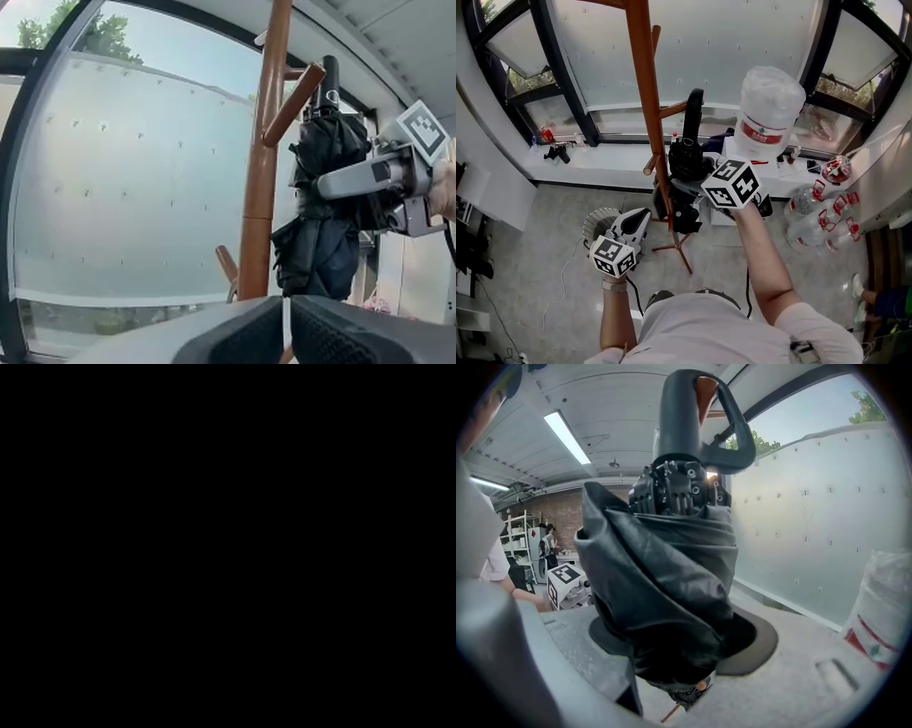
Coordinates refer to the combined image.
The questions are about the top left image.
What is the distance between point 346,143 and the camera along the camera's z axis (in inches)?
6.77

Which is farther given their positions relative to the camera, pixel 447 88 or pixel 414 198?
pixel 447 88

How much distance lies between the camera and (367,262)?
1449mm

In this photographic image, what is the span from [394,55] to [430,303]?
7.271 feet

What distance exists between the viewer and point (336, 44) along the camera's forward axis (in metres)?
1.19

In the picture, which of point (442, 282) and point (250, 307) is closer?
point (250, 307)

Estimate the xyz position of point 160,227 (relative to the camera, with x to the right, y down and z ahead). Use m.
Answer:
(-0.337, 0.216, 0.974)

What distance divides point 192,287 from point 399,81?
240.3 centimetres

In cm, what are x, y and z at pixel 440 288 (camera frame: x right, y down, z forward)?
(152.5, 80.8, 78.7)

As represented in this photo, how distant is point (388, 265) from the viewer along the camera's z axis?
4.090 feet

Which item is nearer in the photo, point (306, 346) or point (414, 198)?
point (306, 346)

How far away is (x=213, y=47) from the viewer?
1242 millimetres

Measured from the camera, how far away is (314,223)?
0.18 m

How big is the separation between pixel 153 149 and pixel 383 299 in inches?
80.85

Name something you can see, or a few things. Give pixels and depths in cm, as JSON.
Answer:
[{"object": "rack", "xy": [262, 170], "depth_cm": 19.4}]

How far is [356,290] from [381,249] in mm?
508

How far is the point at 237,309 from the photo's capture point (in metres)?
0.09

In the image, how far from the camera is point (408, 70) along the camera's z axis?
4.200 feet
